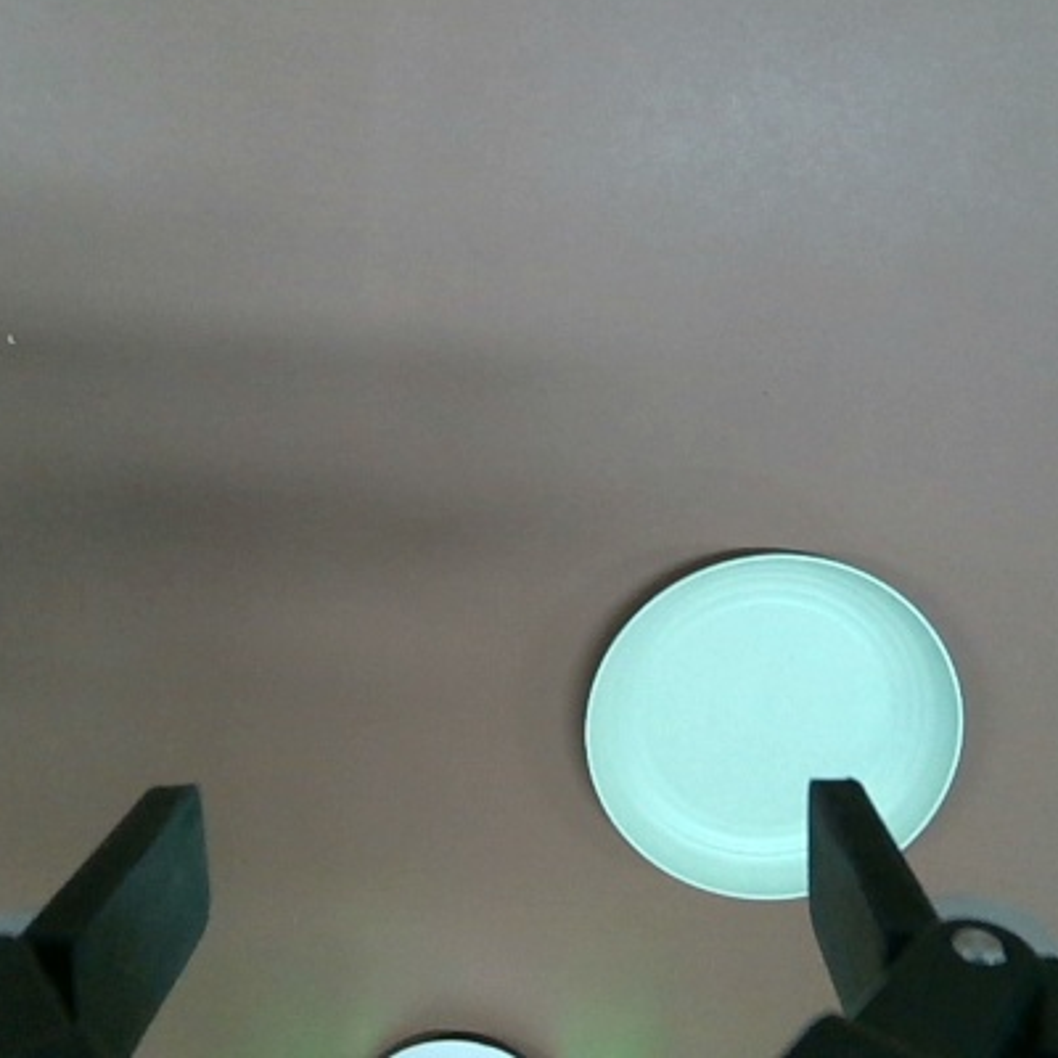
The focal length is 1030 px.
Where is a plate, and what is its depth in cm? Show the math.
Location: (771, 673)
Opposite edges: (602, 803), (941, 642)
Span in pixels = √((941 − 602)² + (803 − 642)²) = 375 px
Physical span ≈ 22.6 cm
Depth = focal length × physical span ÷ span in pixels = 1030 × 22.6 ÷ 375 = 62.1 cm
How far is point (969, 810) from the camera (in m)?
0.644
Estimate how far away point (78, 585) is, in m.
0.628
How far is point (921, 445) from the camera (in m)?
0.597
